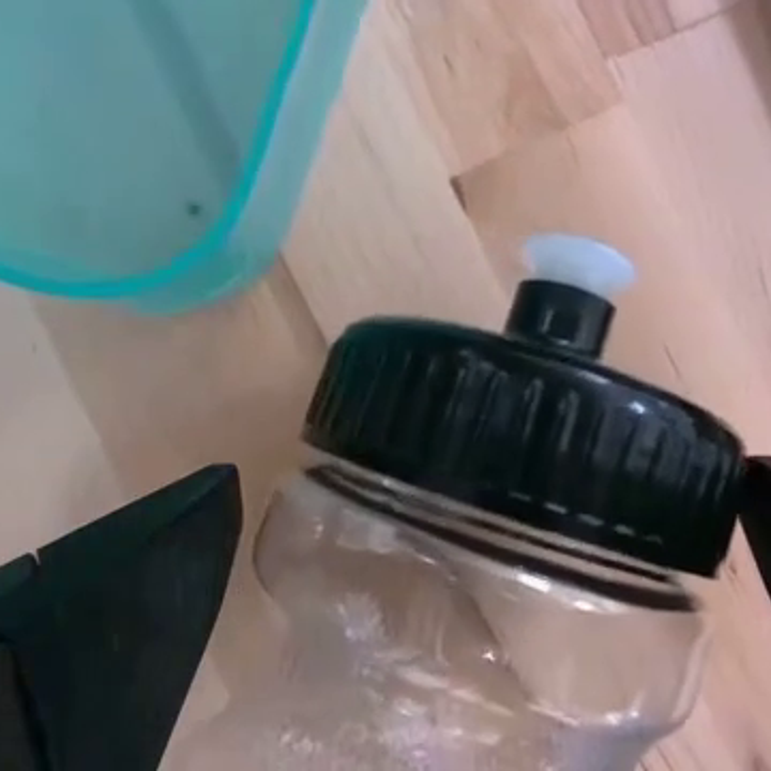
The black lid sits 0.023 m from the gripper's fingertips.
Relative to the jaws, the side-to-side position of the bottle is 0.004 m left.
